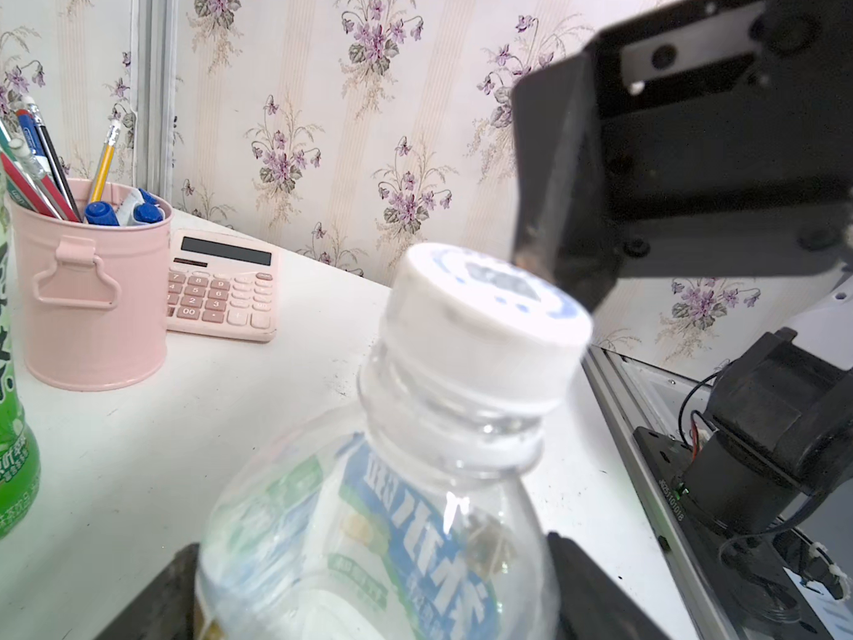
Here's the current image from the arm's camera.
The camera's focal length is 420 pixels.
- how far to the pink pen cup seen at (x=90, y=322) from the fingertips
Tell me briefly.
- About 26.3 centimeters.
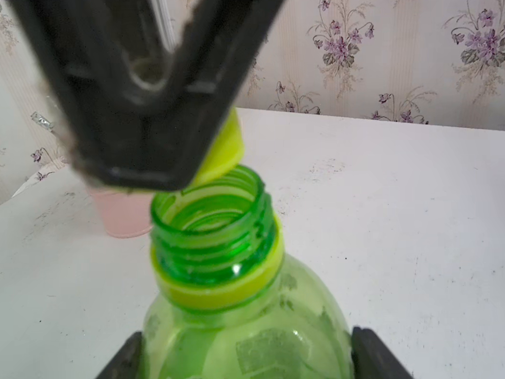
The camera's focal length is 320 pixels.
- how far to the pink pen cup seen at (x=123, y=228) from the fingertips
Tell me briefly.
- About 33.8 centimeters.
